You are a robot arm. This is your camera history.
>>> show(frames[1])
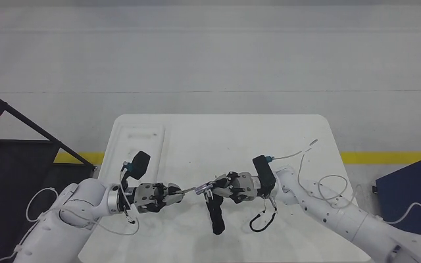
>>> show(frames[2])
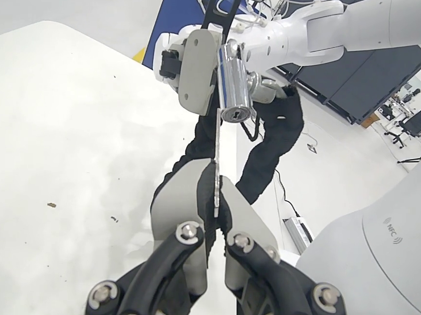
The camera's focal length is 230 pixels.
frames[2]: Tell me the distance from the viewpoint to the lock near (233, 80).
The distance between the lens and the lock near (233, 80) is 134 millimeters.

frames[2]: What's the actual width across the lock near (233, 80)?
To fit around the lock near (233, 80), the fingers should spread 17 millimeters.

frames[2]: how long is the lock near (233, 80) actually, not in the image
End to end, the lock near (233, 80) spans about 53 millimeters.

